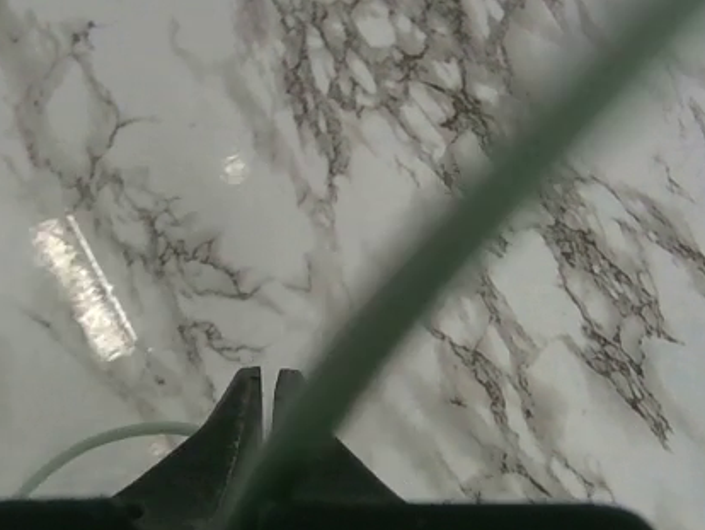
> Does the spot at x=293, y=145 fall at a range of less than 20 cm from the camera?
nope
> Which lies at the greater depth: the spot at x=644, y=241 or the spot at x=138, y=459? Tell me briefly.
The spot at x=644, y=241, I'd say.
> How far apart, point to point, are the spot at x=540, y=113 and the spot at x=704, y=450? Tell me briefly.
Straight line: 19.4 cm.
> So how far away from us is the spot at x=540, y=113 in this picture? Tell me briefly.
It's 38.2 cm away.
> Guess how far the spot at x=382, y=314 is from the lens. Tell me briefly.
30.0 cm, roughly.
> So how far away from us is the spot at x=429, y=357 in this picture? Tell me briefly.
The spot at x=429, y=357 sits about 30.5 cm away.
> So how far away from us is the spot at x=704, y=450 in this picture? Tell me briefly.
The camera is 34.0 cm from the spot at x=704, y=450.
> What's the as-the-crow-flies distance from the spot at x=644, y=241 to the spot at x=382, y=314? Tell me briefly.
It comes to 16.8 cm.
